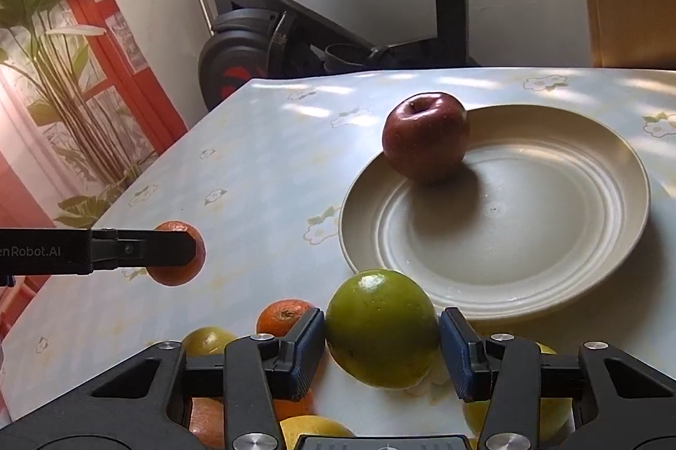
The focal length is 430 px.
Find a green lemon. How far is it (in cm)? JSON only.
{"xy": [381, 323], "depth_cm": 13.2}
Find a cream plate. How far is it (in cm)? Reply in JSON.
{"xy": [545, 206], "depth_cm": 26.3}
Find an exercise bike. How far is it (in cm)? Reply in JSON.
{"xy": [266, 34], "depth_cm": 95.3}
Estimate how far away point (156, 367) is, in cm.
7.8
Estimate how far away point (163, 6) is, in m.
1.119
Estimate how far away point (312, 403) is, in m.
0.215
